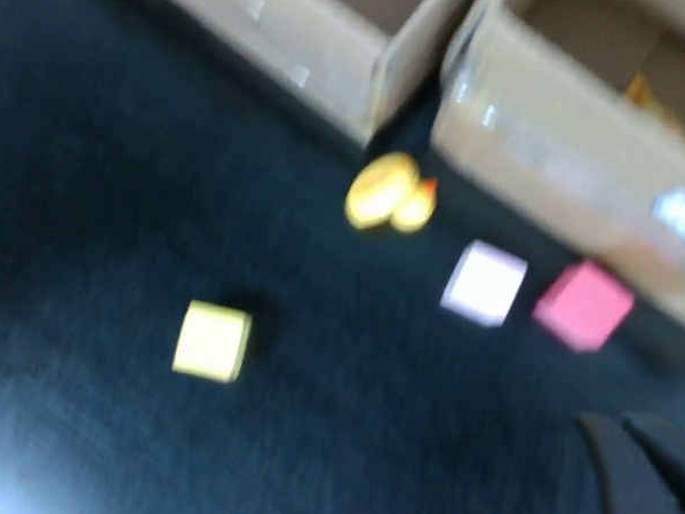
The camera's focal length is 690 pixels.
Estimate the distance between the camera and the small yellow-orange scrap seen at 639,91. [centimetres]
About 47.6 cm.
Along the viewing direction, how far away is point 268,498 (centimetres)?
About 43.3 cm.
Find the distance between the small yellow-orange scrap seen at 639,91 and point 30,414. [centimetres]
About 45.0 cm.
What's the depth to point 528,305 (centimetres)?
About 45.7 cm.
